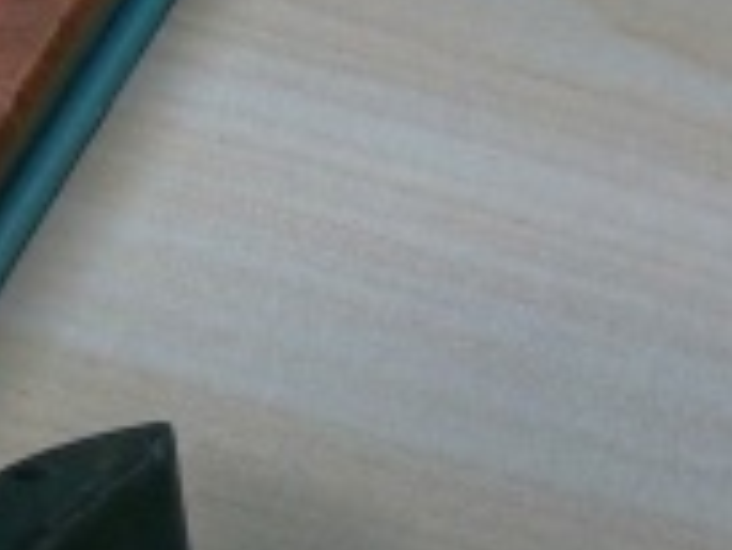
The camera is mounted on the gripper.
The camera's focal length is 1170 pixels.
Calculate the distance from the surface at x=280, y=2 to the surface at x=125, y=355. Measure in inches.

It's about 2 inches.

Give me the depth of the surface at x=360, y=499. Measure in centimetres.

Maybe 11 centimetres.

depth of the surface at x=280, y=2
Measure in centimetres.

It's 14 centimetres away.

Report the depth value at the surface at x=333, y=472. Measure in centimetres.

It's about 11 centimetres away.

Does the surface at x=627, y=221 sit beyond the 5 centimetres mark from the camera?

Yes

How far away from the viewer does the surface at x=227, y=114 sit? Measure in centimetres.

Looks like 14 centimetres.

